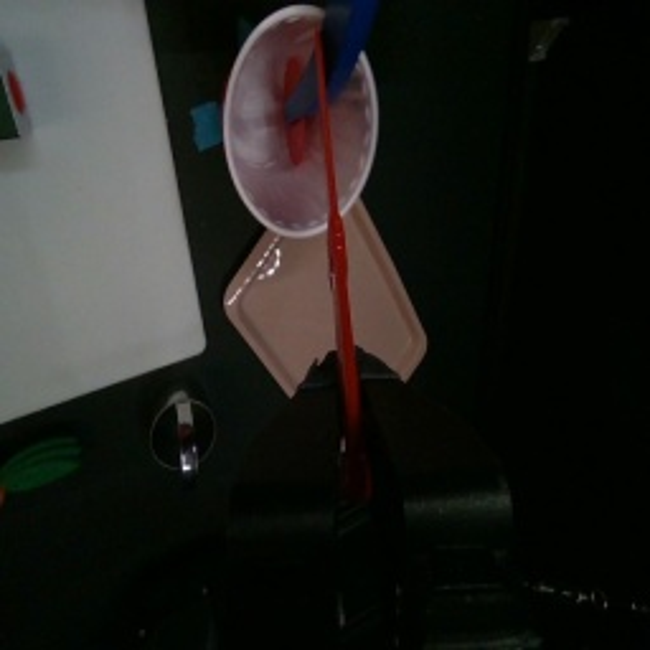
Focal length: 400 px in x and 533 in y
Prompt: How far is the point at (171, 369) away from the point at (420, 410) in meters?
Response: 0.338 m.

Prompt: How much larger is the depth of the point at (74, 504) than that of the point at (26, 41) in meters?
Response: 0.103 m.

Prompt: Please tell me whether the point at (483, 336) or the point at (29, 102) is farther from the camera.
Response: The point at (483, 336).

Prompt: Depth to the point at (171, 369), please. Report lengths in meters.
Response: 0.385 m.

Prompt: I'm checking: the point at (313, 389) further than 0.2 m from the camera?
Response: No.

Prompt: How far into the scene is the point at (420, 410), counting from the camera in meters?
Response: 0.096 m.

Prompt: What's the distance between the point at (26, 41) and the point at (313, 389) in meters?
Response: 0.313 m.

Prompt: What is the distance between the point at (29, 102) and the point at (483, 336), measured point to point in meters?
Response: 0.541 m.

